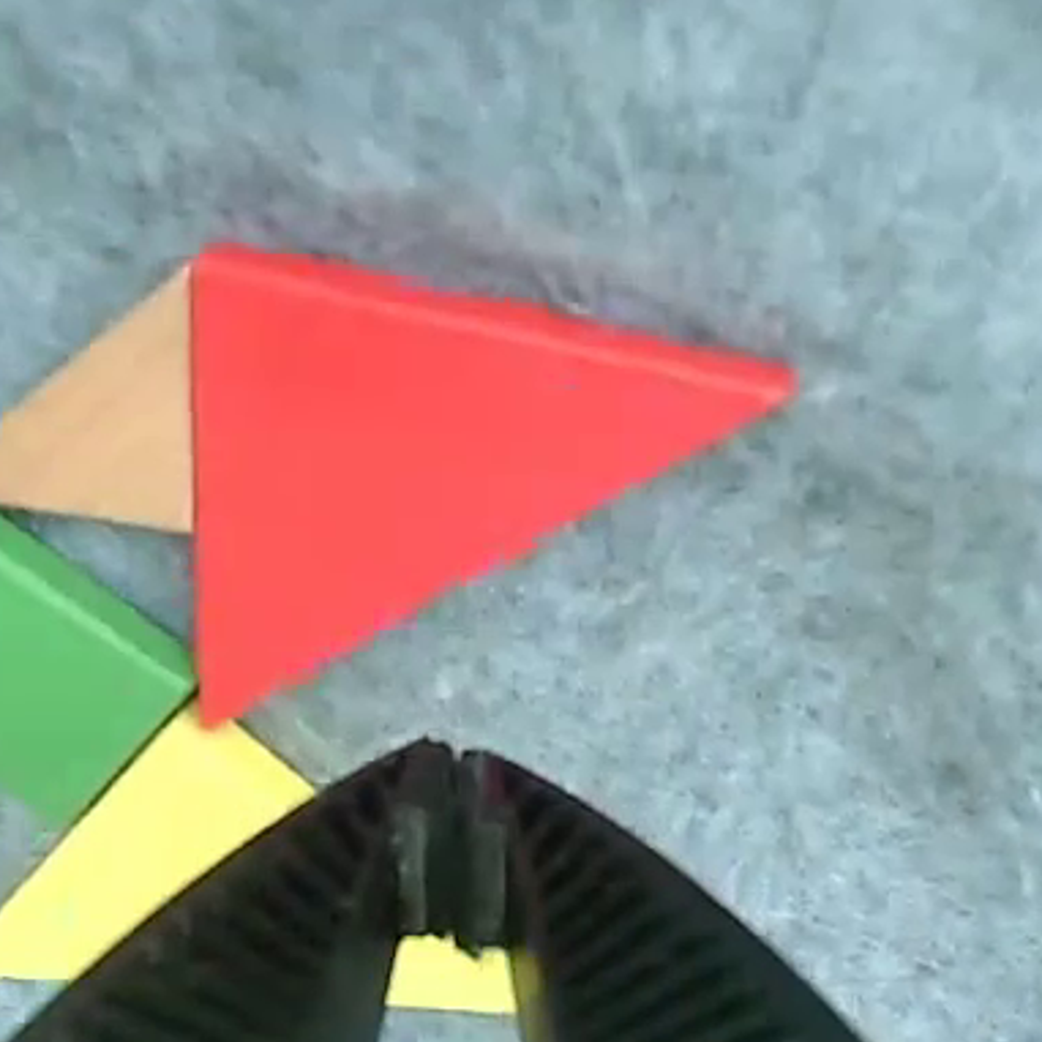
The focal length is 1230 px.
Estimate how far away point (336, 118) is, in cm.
14.0
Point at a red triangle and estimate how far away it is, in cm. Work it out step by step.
Pixel: (421, 448)
Endpoints: (338, 264), (507, 561)
Span in the image = √((507 - 338)² + (561 - 264)²) = 342 px
Physical span ≈ 4.2 cm
Distance from the camera = focal length × physical span / span in the image = 1230 × 4.2 / 342 = 15.1 cm
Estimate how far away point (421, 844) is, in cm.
10.7
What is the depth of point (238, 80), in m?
0.139
